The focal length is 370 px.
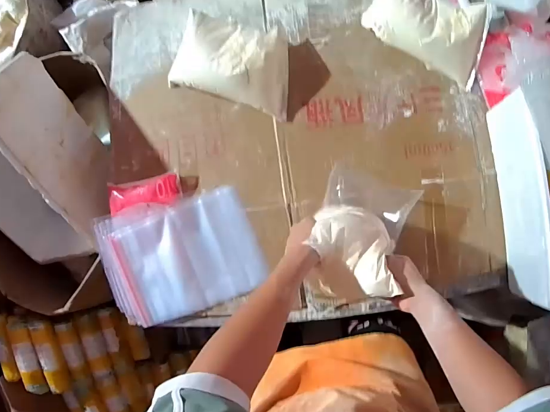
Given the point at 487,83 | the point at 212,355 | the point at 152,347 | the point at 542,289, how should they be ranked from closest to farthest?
the point at 212,355, the point at 542,289, the point at 487,83, the point at 152,347

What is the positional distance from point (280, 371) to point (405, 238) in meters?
0.394

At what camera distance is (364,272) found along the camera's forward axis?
0.538m

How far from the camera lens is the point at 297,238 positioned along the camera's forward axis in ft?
1.895

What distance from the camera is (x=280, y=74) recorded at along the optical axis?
79.5 centimetres

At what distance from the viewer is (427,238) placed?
2.515ft

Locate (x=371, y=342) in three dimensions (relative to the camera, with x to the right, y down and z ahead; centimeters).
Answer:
(18.2, 26.9, 65.8)

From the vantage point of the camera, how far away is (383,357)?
2.001 ft

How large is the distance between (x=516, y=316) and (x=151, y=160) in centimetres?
101.2

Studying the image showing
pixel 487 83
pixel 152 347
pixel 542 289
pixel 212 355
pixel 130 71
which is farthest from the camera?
pixel 152 347

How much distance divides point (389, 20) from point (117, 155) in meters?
0.751

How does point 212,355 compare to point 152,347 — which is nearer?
point 212,355

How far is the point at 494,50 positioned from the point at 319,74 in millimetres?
450

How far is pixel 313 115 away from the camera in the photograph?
82.0 cm

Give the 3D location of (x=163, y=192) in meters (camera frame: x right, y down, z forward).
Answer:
(-0.257, -0.028, 0.817)

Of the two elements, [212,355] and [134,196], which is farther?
[134,196]

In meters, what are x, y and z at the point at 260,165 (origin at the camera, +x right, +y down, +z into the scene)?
(-0.032, -0.091, 0.830)

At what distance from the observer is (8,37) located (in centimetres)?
118.1

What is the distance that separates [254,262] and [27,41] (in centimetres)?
111.9

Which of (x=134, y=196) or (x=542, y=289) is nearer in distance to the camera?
(x=542, y=289)

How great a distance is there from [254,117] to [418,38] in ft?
1.396

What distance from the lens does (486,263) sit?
73.6cm

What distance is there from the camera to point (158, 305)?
83.0 cm
